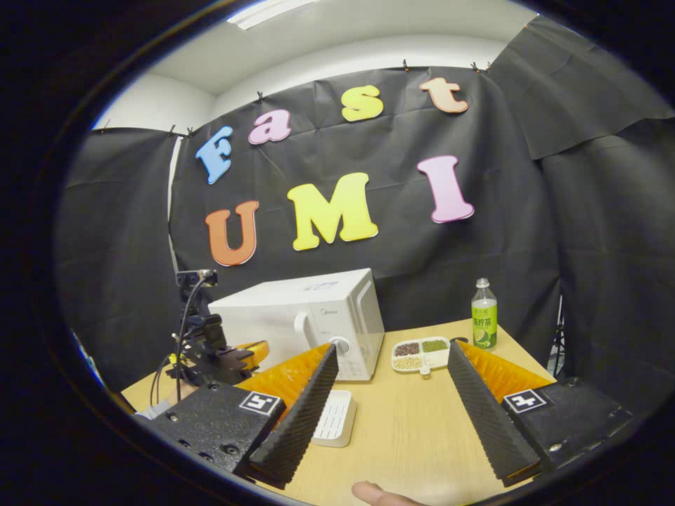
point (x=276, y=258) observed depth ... 94 cm
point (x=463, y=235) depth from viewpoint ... 72 cm
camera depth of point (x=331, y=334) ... 44 cm
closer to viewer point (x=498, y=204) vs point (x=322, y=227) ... point (x=498, y=204)
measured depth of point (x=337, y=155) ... 88 cm
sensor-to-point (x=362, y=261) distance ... 85 cm
